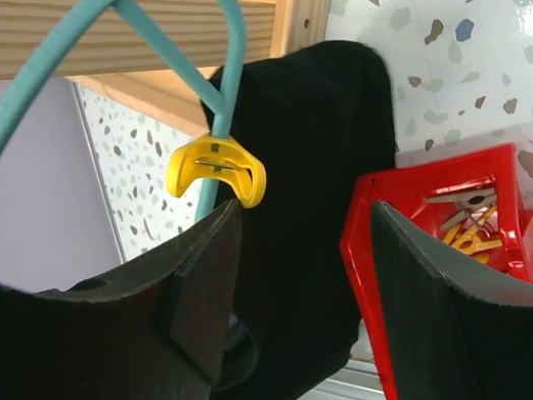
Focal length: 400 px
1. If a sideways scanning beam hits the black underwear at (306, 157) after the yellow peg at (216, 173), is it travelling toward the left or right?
right
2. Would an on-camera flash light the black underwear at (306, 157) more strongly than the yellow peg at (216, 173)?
no
